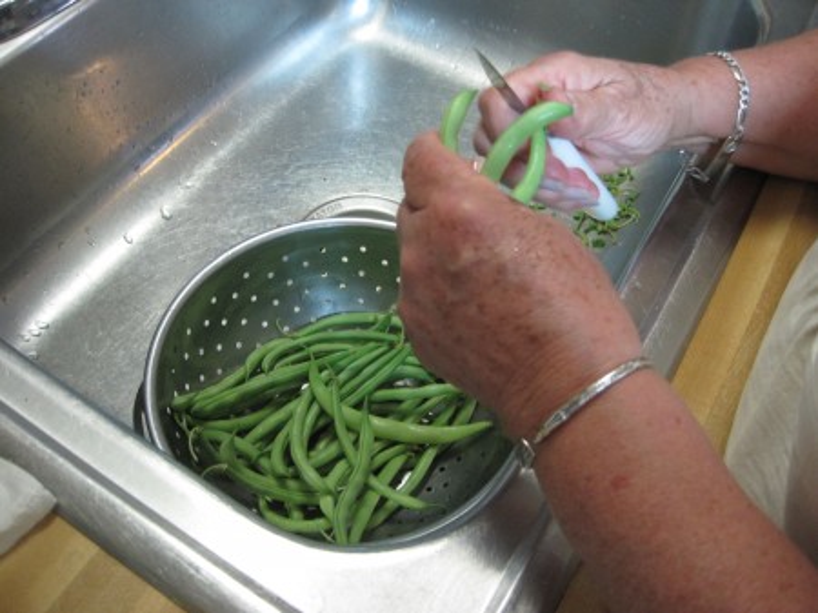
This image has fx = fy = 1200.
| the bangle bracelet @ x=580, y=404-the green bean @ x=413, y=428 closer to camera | the bangle bracelet |
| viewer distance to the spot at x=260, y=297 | 83.1 cm |
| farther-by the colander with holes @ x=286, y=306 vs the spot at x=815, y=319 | 23.3 cm |
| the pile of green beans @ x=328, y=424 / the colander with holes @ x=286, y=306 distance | 11.9 cm |
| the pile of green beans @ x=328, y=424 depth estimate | 76.1 cm |
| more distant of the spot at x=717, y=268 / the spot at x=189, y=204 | the spot at x=189, y=204 |
